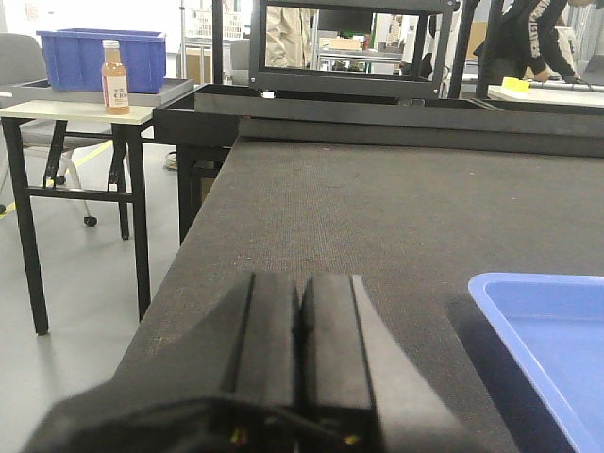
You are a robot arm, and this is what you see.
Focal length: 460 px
Query: Out of the spot at pixel <468, 209> and the spot at pixel <520, 357>, which one is the farther away?
Result: spot at pixel <468, 209>
Query: Measure how far the spot at pixel <468, 209> and the spot at pixel <559, 182> are from each other. (Unit: metres) Leave out the unit.
Result: 0.252
Query: the spot at pixel <82, 118> further than 0.6 meters from cam
Yes or no?
Result: Yes
Query: Checking: how far is the spot at pixel <564, 202> from my camera right now? (Unit: metres) Leave out the unit.
Result: 0.696
Query: Find the distance between the spot at pixel <520, 357> and the spot at pixel <82, 118>. (Unit: metres) Leave out the unit.
Result: 1.322
